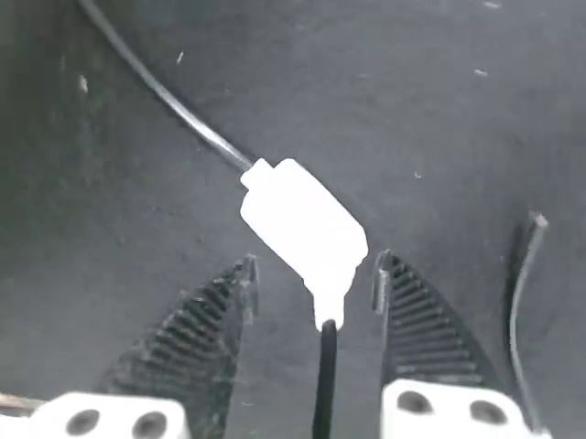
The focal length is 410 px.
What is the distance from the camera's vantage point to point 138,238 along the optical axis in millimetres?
186

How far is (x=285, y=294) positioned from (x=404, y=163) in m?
0.082

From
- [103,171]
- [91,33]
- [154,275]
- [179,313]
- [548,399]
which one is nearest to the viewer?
[179,313]

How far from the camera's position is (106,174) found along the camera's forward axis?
0.569ft

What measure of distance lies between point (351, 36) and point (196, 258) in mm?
114

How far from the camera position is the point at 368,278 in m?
0.195

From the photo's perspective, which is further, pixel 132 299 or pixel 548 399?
pixel 548 399

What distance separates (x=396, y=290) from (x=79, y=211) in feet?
0.454

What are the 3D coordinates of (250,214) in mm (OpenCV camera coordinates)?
(-16, 0, 174)

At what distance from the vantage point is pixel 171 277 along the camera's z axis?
194mm

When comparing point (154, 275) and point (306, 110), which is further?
point (154, 275)

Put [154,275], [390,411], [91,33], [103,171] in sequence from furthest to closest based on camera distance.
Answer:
[154,275], [103,171], [91,33], [390,411]

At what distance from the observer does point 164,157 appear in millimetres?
171

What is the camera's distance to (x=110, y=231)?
0.184m

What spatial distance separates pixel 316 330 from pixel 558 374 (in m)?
0.135

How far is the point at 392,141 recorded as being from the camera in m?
0.169

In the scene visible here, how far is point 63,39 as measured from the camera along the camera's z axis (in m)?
0.153

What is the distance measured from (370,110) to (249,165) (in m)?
0.053

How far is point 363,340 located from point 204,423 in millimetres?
141

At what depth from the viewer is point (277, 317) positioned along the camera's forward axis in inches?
8.03

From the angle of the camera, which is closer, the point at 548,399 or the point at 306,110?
the point at 306,110

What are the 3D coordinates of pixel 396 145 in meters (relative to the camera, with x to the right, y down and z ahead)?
(0.044, -0.028, 0.170)

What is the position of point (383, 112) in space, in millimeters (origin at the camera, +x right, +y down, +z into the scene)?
(38, -40, 165)
